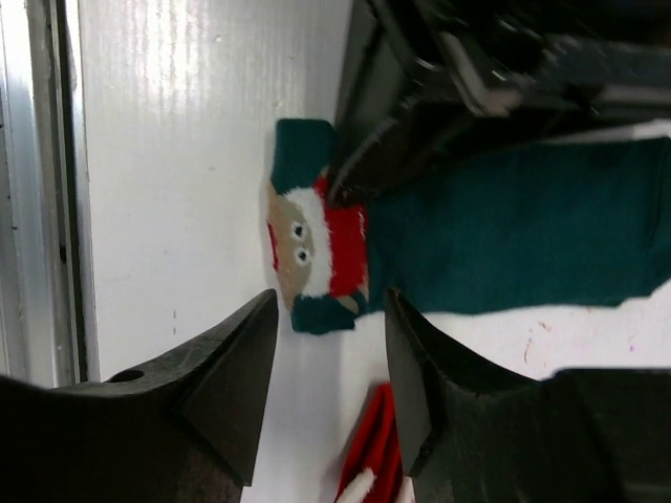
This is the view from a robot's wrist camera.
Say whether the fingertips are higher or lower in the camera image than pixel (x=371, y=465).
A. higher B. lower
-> A
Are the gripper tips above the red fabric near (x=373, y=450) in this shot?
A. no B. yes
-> B
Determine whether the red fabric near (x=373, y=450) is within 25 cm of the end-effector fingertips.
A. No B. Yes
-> B
